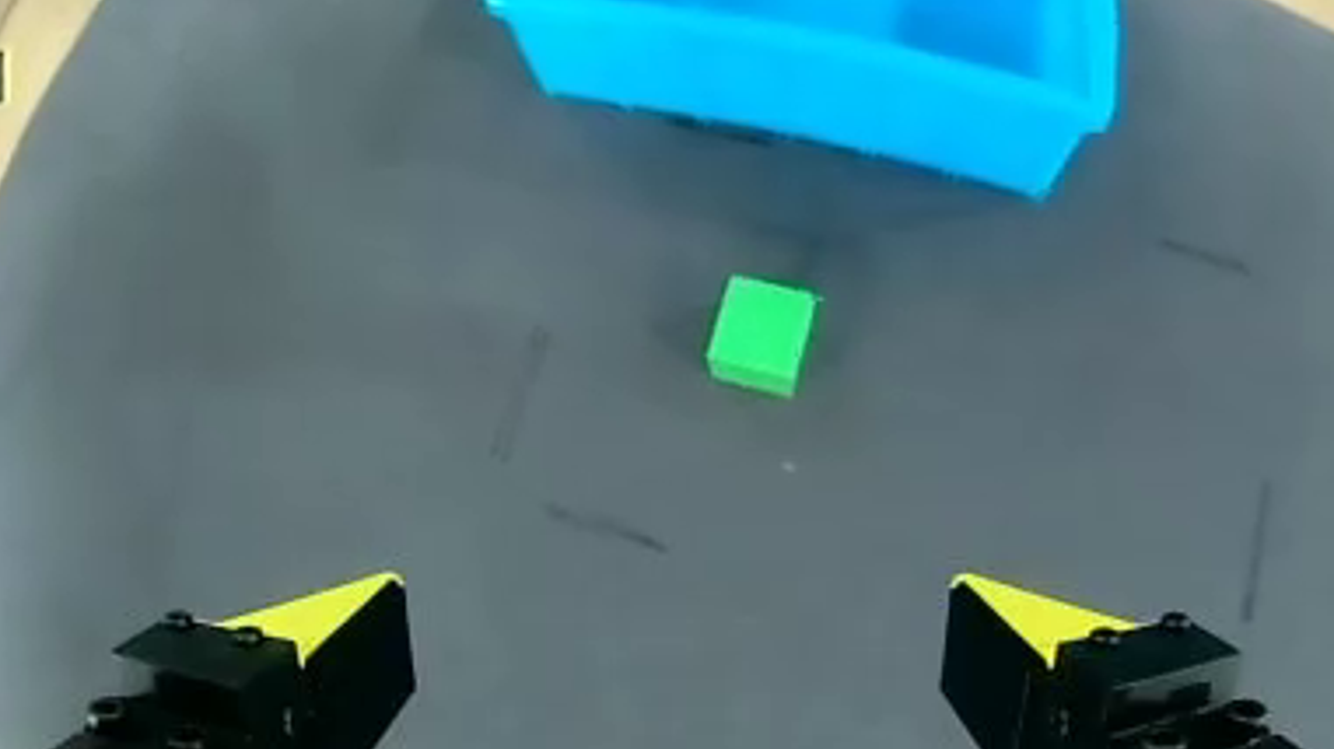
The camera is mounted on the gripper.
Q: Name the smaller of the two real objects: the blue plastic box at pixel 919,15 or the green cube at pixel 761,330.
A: The green cube.
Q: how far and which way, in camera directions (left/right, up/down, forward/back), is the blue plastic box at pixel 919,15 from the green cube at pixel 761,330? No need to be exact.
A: Right: 78 millimetres, then up: 143 millimetres, then forward: 60 millimetres.
